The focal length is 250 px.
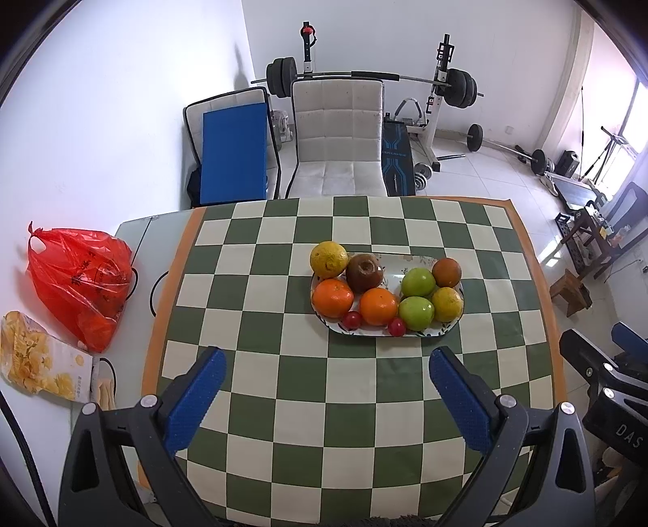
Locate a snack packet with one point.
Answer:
(41, 359)

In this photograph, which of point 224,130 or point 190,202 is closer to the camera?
point 224,130

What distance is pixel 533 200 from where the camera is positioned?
155.6cm

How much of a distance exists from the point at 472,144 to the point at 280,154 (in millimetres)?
1775

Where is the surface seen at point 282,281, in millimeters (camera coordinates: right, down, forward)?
(-81, 12, 456)

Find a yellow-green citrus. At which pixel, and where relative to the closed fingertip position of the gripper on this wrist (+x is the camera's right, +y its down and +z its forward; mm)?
(446, 304), offset (190, 11, 226)

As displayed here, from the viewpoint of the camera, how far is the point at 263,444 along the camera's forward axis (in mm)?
317

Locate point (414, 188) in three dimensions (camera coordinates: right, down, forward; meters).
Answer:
(0.553, -0.541, 1.416)

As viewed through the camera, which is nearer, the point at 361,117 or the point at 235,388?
the point at 235,388

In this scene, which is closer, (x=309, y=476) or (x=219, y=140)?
(x=309, y=476)

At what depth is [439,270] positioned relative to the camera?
1.269 ft

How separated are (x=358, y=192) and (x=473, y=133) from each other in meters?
1.751

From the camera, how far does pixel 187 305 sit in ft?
1.442

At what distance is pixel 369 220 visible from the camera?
1.703ft

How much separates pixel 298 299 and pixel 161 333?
291 mm

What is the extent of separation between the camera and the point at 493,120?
167.0 cm

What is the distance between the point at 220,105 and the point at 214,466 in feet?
3.976

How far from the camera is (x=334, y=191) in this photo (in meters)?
0.990

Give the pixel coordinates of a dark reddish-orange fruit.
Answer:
[446, 272]

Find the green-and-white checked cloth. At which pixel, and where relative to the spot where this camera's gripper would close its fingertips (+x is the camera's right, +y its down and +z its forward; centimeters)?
(284, 426), offset (-6.6, 20.0, 20.2)

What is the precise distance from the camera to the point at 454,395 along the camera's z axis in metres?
0.081
